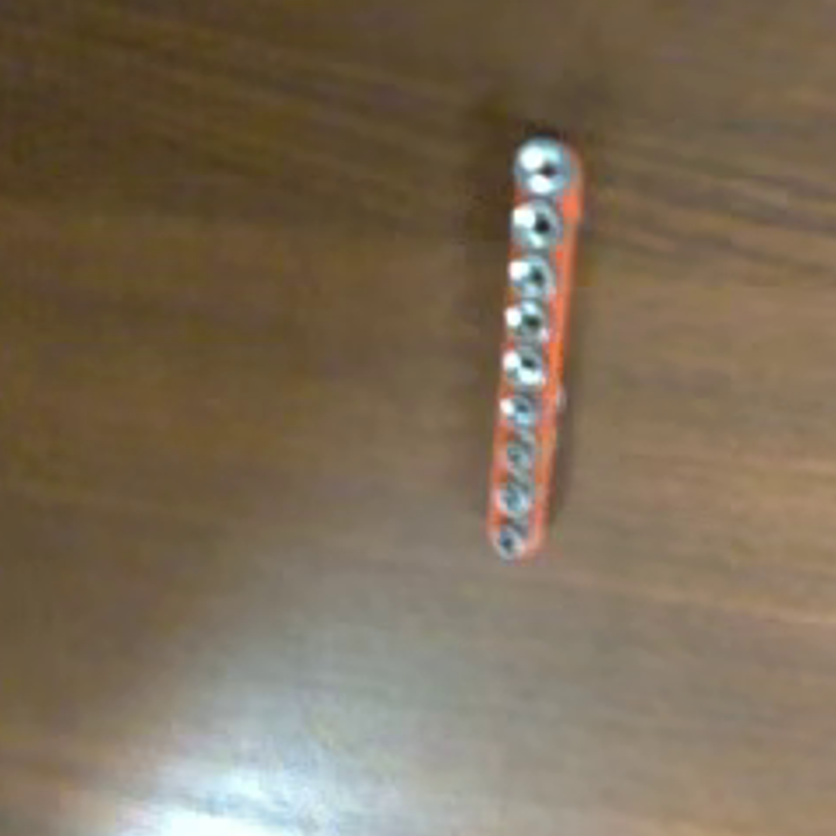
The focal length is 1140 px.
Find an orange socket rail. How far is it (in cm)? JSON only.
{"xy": [550, 169], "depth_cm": 32.0}
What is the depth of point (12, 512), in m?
0.389
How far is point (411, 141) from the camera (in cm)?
34.6
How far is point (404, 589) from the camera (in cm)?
36.2
